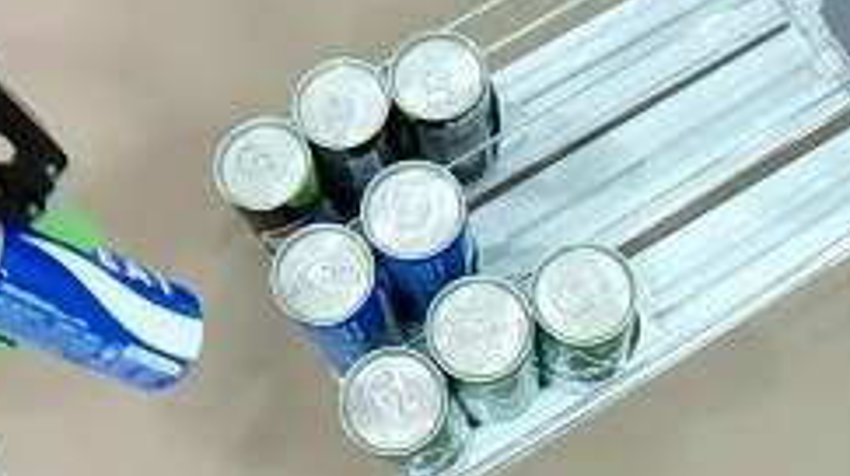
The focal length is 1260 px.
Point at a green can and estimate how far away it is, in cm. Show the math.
Location: (585, 285)
Edges: (536, 315), (638, 315)
Apparent size = 638 − 536 = 102 px
Actual size ≈ 4.8 cm
Distance from the camera = focal length × actual size / apparent size = 1260 × 4.8 / 102 = 59.3 cm
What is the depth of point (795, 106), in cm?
77.4
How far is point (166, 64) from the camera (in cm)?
79.9
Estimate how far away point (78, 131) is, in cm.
78.5
